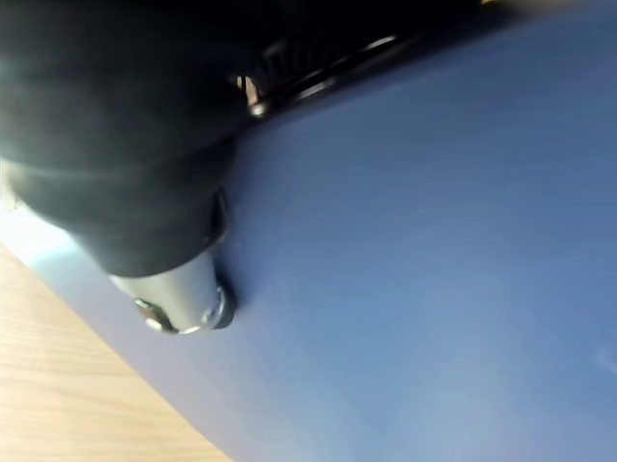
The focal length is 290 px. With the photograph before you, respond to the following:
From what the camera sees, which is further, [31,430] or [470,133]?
[31,430]

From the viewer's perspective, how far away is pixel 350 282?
0.251 feet

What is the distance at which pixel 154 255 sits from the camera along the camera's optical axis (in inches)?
2.51

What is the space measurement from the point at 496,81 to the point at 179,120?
50mm

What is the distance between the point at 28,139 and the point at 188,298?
48mm

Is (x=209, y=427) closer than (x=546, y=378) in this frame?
No

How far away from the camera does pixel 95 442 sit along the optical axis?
0.355 m

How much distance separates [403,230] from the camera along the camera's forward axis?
64 millimetres

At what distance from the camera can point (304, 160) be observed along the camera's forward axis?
0.064 meters

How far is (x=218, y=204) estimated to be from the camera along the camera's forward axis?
68mm

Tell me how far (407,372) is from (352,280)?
0.120 ft

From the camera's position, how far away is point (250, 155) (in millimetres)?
67

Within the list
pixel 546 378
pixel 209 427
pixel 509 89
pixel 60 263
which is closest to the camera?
pixel 509 89

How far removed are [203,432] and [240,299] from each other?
0.431 feet

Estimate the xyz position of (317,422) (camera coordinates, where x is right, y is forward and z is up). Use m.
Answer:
(0.004, 0.124, -0.083)

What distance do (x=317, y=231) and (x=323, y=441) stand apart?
113 millimetres

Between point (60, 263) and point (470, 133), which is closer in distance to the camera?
point (470, 133)

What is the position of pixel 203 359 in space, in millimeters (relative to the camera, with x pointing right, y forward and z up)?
(-46, 127, -57)

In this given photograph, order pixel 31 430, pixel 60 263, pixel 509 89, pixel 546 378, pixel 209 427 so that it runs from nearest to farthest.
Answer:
pixel 509 89
pixel 546 378
pixel 60 263
pixel 209 427
pixel 31 430

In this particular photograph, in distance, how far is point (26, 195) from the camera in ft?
0.159

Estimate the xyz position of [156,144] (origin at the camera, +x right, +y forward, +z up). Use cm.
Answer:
(-2.5, 4.8, 1.4)

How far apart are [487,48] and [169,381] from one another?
181 millimetres

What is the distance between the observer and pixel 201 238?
66mm
